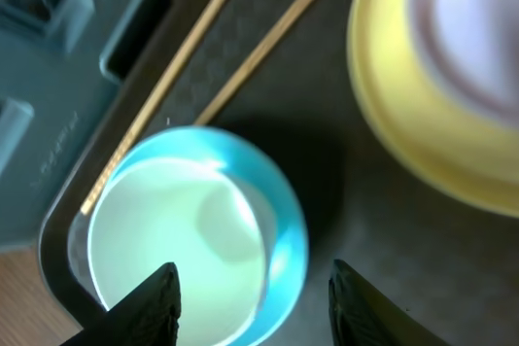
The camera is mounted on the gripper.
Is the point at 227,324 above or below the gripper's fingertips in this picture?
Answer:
below
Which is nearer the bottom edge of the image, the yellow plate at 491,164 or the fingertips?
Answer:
the fingertips
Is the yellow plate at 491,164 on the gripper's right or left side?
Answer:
right
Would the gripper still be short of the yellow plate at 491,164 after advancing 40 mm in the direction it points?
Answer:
yes
